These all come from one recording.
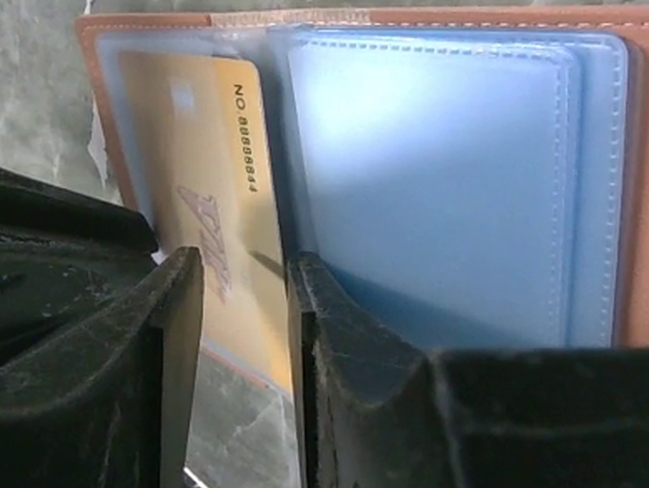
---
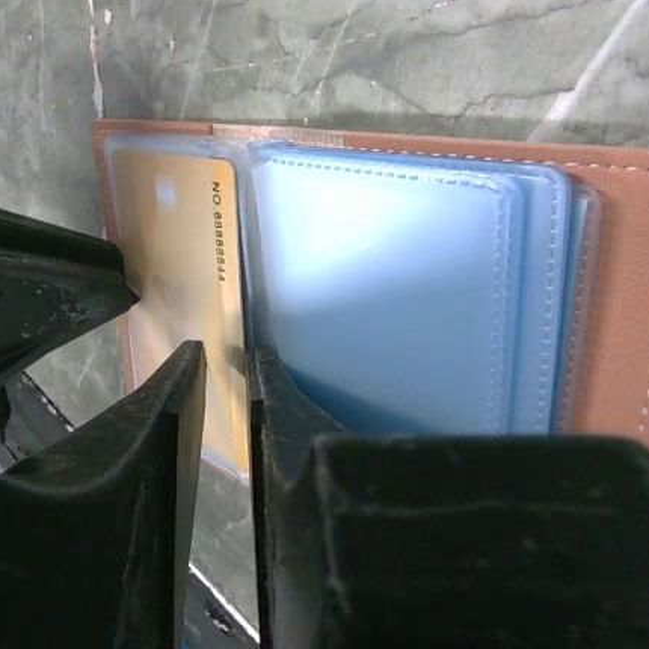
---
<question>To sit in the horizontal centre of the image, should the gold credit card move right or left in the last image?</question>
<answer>Right</answer>
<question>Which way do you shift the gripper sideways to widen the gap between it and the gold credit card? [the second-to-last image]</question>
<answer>Right</answer>
